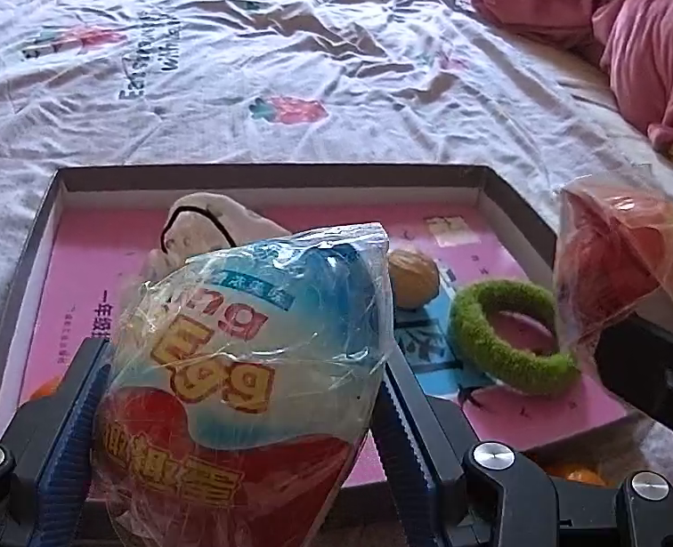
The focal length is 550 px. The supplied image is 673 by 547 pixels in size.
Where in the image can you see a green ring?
(511, 331)

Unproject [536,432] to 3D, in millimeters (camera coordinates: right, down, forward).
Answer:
(96, 76, 242)

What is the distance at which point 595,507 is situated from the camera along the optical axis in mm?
78

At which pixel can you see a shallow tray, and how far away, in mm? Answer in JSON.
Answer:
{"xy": [41, 256], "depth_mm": 266}

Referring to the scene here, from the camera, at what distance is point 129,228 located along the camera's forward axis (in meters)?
0.316

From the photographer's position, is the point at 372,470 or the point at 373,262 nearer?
the point at 373,262

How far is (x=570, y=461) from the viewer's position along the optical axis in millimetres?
220

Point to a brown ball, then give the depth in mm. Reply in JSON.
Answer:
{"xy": [412, 276], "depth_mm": 287}

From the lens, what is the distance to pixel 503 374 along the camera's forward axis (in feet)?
0.831

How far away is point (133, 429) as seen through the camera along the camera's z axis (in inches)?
3.28

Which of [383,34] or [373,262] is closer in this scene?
[373,262]

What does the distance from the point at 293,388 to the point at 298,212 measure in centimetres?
27.9

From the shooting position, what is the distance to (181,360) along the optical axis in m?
0.085

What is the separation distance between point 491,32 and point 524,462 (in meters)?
0.927

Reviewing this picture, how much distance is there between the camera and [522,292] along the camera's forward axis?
0.293 m

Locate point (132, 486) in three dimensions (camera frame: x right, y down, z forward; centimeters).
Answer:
(-3.2, 3.6, 8.2)

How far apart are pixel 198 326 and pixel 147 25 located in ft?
2.038

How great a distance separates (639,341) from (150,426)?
0.107m

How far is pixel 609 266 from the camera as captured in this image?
12.5 cm

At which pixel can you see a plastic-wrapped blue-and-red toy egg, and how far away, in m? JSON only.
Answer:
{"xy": [244, 398], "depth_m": 0.082}

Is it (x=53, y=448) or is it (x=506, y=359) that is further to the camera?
(x=506, y=359)
